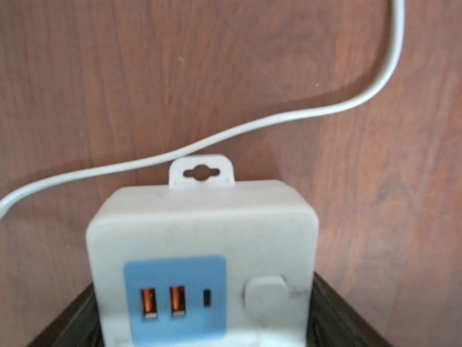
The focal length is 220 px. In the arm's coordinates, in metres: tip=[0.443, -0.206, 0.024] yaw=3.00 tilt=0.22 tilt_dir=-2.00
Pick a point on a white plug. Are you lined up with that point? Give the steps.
White plug: at (200, 252)
Where the gripper would land: (210, 276)
Gap right in the image ≈ -0.004 m
Gap up in the image ≈ 0.030 m
Image right, in the arm's axes = (cos(yaw), sin(yaw)) = (cos(3.00), sin(3.00)) = (-0.990, 0.141)
Image up, in the arm's axes = (-sin(yaw), cos(yaw)) = (-0.141, -0.990)
Move = gap right * image right + gap up * image up = -0.004 * (-0.990, 0.141) + 0.030 * (-0.141, -0.990) = (0.000, -0.030) m
New position = tip + move = (0.443, -0.206) + (0.000, -0.030) = (0.443, -0.236) m
Distance to move = sqrt(0.000^2 + (-0.030)^2) = 0.030 m
Lined up (within 0.02 m)? 0.030 >= 0.02, so no
